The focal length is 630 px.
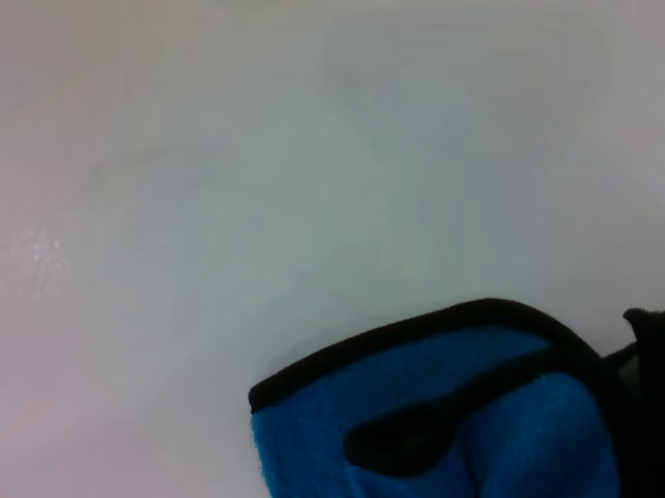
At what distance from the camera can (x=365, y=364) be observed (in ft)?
0.670

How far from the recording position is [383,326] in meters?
0.208

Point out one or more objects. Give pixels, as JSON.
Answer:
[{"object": "blue rag", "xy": [457, 416]}]

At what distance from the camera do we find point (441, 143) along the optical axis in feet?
0.754

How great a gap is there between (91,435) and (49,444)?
14 millimetres

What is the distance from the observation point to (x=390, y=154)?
230mm

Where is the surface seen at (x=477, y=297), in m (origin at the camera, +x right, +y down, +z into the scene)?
(0.046, 0.016, 0.209)

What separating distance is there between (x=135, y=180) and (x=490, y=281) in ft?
0.444

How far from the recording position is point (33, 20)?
0.269 meters

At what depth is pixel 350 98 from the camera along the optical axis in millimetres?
240

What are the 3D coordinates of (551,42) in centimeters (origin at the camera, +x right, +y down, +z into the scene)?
(8.0, -7.9, 24.0)

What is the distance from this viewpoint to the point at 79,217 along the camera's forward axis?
0.235 m

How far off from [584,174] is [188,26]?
16.5 centimetres

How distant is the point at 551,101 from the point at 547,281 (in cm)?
6.9

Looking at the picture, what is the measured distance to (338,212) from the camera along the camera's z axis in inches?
8.85
